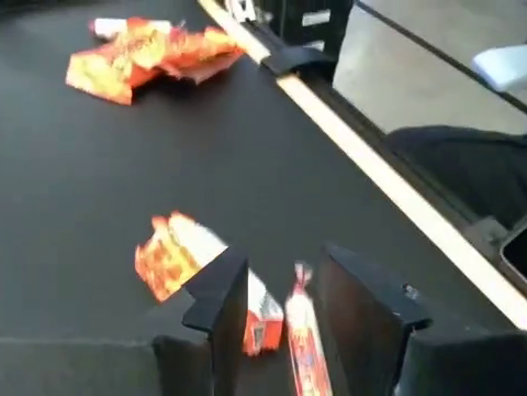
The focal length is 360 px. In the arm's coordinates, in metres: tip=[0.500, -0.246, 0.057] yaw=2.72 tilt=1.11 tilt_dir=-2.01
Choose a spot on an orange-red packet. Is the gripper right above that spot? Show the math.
Orange-red packet: pixel (171, 255)
Where the gripper would land: (276, 320)
Error right in the image ≈ -0.044 m
Error up in the image ≈ 0.027 m
Image right, in the arm's axes = (cos(yaw), sin(yaw)) = (cos(2.72), sin(2.72)) = (-0.912, 0.409)
Image up, in the arm's axes = (-sin(yaw), cos(yaw)) = (-0.409, -0.912)
Move = error right × image right + error up × image up = -0.044 × (-0.912, 0.409) + 0.027 × (-0.409, -0.912) = (0.029, -0.043) m
Target = tip + move = (0.500, -0.246) + (0.029, -0.043) = (0.529, -0.289) m
Length of the move = √(0.029² + (-0.043)²) = 0.052 m
Lined up (within 0.02 m)? 0.052 ≥ 0.02, so no
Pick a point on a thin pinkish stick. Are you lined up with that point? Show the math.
Thin pinkish stick: pixel (305, 329)
Where the gripper would land: (276, 320)
Error right in the image ≈ 0.012 m
Error up in the image ≈ -0.001 m
Image right, in the arm's axes = (cos(yaw), sin(yaw)) = (cos(2.72), sin(2.72)) = (-0.912, 0.409)
Image up, in the arm's axes = (-sin(yaw), cos(yaw)) = (-0.409, -0.912)
Move = error right × image right + error up × image up = 0.012 × (-0.912, 0.409) + (-0.001) × (-0.409, -0.912) = (-0.011, 0.006) m
Target = tip + move = (0.500, -0.246) + (-0.011, 0.006) = (0.489, -0.240) m
Length of the move = √((-0.011)² + 0.006²) = 0.013 m
Lined up (within 0.02 m)? 0.013 < 0.02, so yes
